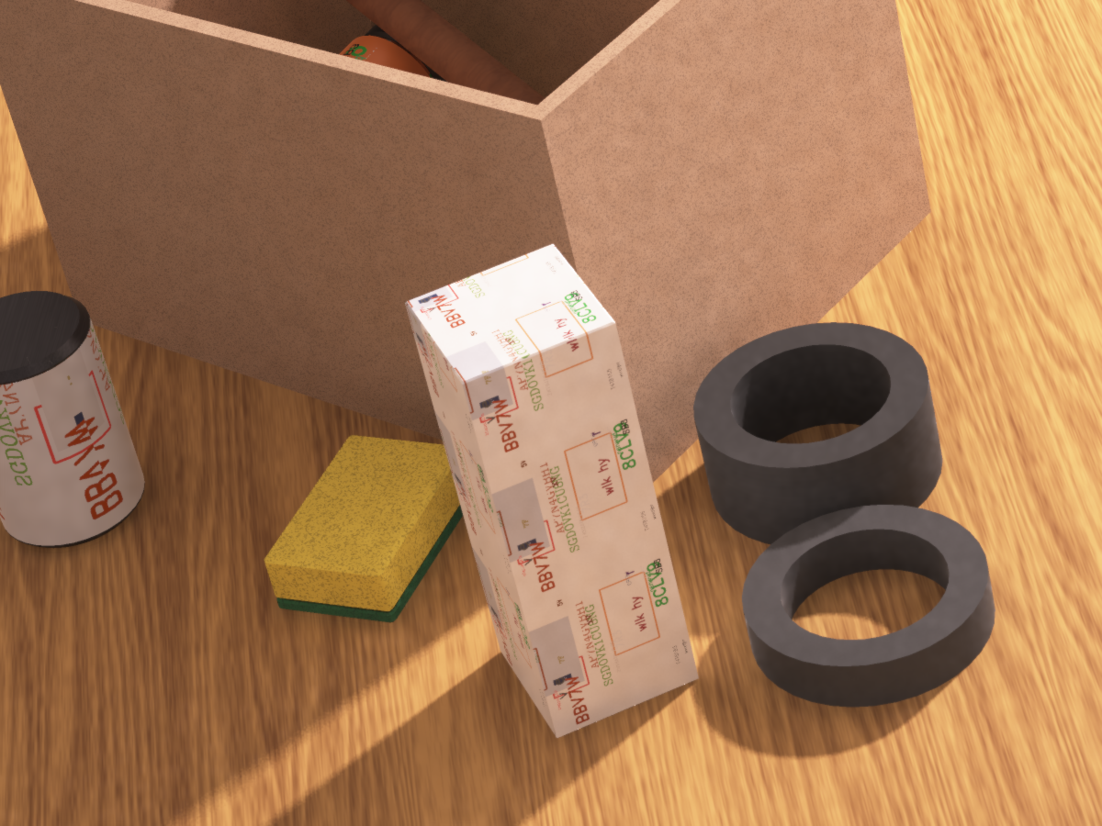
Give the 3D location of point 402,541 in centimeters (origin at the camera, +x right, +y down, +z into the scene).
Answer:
(-6.9, 6.0, 174.3)

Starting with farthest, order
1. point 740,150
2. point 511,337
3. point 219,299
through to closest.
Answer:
point 219,299 → point 740,150 → point 511,337

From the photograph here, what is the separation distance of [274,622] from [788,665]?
0.267 m

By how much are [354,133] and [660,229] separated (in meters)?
0.151

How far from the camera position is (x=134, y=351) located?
197.0 cm

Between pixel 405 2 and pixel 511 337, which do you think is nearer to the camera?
pixel 511 337

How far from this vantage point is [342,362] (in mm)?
1867

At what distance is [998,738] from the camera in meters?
1.598

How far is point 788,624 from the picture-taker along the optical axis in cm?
164.8

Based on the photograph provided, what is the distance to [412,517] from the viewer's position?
1.754m

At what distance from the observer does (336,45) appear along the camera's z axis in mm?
2097

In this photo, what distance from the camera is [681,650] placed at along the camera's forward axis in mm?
1655

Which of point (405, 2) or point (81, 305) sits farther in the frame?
point (405, 2)

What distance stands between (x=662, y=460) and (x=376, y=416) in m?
0.166

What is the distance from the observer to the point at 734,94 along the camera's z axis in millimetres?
1762

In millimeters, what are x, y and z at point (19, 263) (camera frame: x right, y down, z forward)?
(-295, -83, 2062)

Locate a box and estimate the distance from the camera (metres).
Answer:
[555, 487], 1.583 metres

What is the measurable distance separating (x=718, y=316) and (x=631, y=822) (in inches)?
11.84
